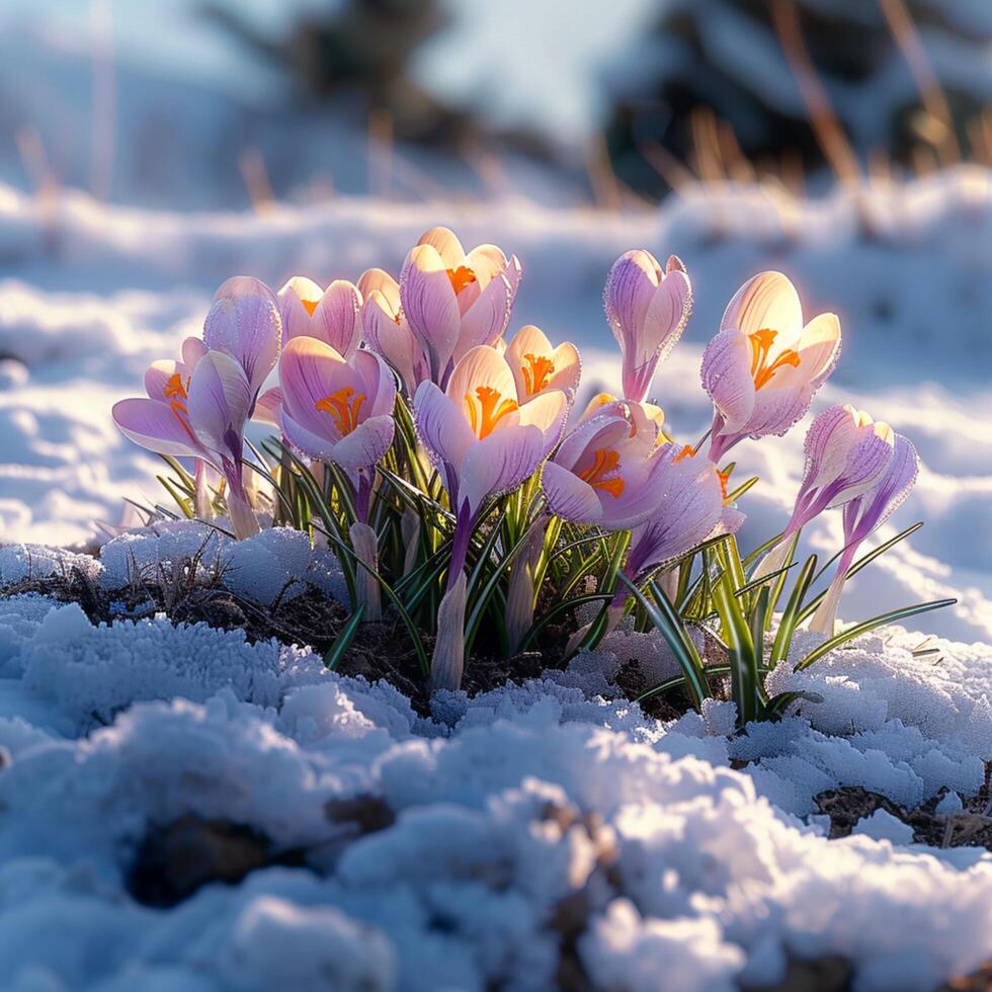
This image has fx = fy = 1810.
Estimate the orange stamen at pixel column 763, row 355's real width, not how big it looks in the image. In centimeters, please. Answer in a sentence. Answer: To grasp the orange stamen at pixel column 763, row 355, the gripper must open about 1.5cm.
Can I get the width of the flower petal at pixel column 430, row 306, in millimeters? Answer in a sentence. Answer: Width-wise, the flower petal at pixel column 430, row 306 comes in at 17mm.
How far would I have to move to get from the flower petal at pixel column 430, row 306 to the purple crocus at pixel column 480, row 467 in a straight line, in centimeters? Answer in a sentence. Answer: The purple crocus at pixel column 480, row 467 lies at a distance from the flower petal at pixel column 430, row 306 of about 7.2cm.
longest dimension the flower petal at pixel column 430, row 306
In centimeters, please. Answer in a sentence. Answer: In real life, the flower petal at pixel column 430, row 306 is about 4.0cm long.
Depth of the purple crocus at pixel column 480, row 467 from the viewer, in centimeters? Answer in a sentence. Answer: The purple crocus at pixel column 480, row 467 is at a depth of 51.2cm.
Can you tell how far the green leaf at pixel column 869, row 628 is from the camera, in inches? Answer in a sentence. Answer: The distance from the camera to the green leaf at pixel column 869, row 628 is 23.8in.
